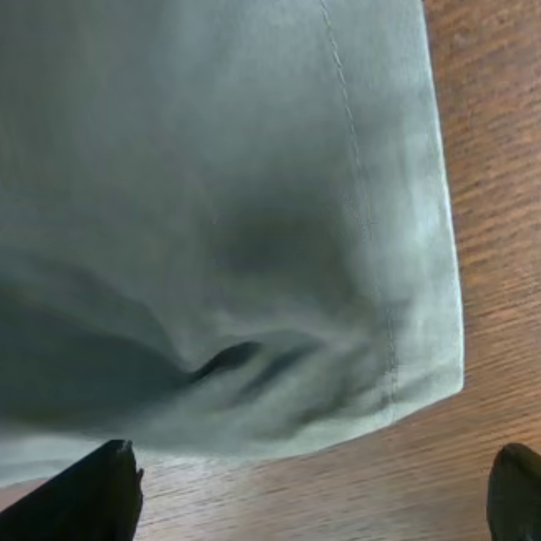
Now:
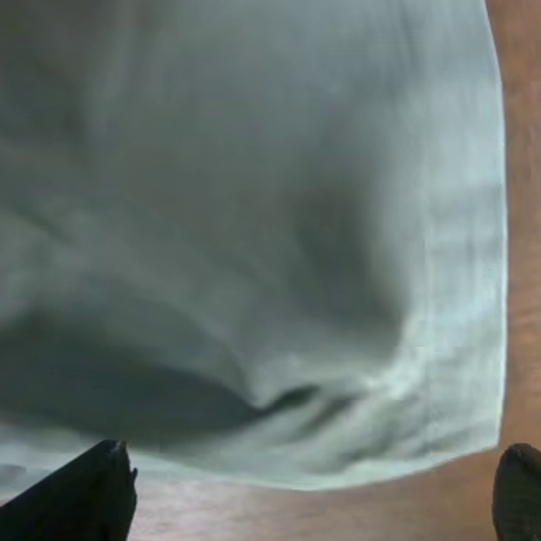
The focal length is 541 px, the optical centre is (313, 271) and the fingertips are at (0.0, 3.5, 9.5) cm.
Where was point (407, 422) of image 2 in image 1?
[361, 374]
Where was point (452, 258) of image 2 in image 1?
[385, 174]
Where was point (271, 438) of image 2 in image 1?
[209, 405]
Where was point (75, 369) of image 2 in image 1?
out of view
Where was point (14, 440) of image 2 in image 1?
out of view
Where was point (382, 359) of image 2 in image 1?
[321, 314]
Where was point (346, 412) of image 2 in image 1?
[291, 369]
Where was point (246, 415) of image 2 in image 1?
[178, 381]
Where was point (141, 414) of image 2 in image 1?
[69, 391]
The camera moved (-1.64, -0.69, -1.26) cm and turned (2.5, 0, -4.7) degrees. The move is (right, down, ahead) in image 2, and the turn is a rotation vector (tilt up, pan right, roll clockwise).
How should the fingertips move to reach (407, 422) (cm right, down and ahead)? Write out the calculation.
In image 1: (361, 374)
Lens distortion: small
Without the rotation = (361, 374) rotated by (-2.5, 0, 4.7) degrees = (352, 402)
Shift in x = 352 - 407 = -55 px
Pixels from centre = 352 - 313 = 39 px
Depth = (focal length × move right - pixels from centre × move ahead) / shift = (541 × (-1.64) - 39 × (-1.26)) / (-55) = (-887.24 - (-49.14)) / (-55) = -838.1 / (-55) = 15.2 cm
Right of the camera = (x - centre x) × depth / focal length = (407 - 313) × 15.2 / 541 = 2.6 cm
Down from the camera = (y - centre y) × depth / focal length = (422 - 271) × 15.2 / 541 = 4.2 cm
From the fingertips = (right, down, depth) - fingertips = (2.6, 4.2, 15.2) - (0.0, 3.5, 9.5) = (2.6, 0.7, 5.7) cm
Would the fingertips close on that exact spot? no
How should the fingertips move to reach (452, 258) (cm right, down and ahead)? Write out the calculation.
In image 1: (385, 174)
Lens distortion: small
Without the rotation = (385, 174) rotated by (-2.5, 0, 4.7) degrees = (391, 204)
Shift in x = 391 - 452 = -61 px
Pixels from centre = 391 - 313 = 78 px
Depth = (focal length × move right - pixels from centre × move ahead) / shift = (541 × (-1.64) - 78 × (-1.26)) / (-61) = (-887.24 - (-98.28)) / (-61) = -788.96 / (-61) = 12.9 cm
Right of the camera = (x - centre x) × depth / focal length = (452 - 313) × 12.9 / 541 = 3.3 cm
Down from the camera = (y - centre y) × depth / focal length = (258 - 271) × 12.9 / 541 = -0.3 cm
From the fingertips = (right, down, depth) - fingertips = (3.3, -0.3, 12.9) - (0.0, 3.5, 9.5) = (3.3, -3.8, 3.4) cm
Would the fingertips close on that exact spot? no
